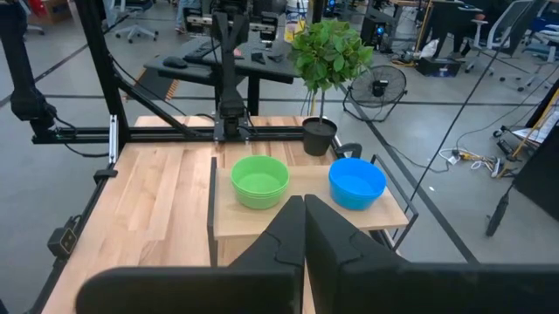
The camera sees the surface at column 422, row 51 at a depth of 434.3 cm.
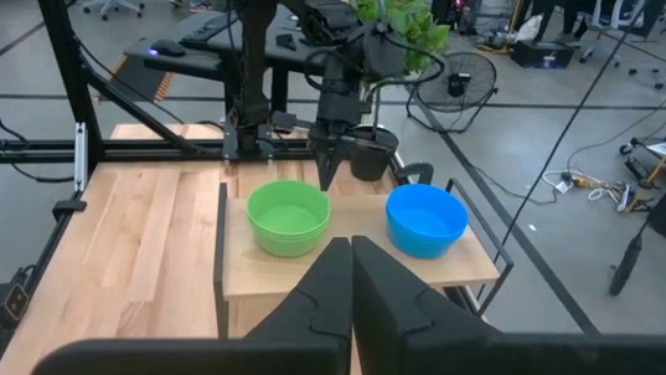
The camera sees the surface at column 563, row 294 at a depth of 186.6 cm.
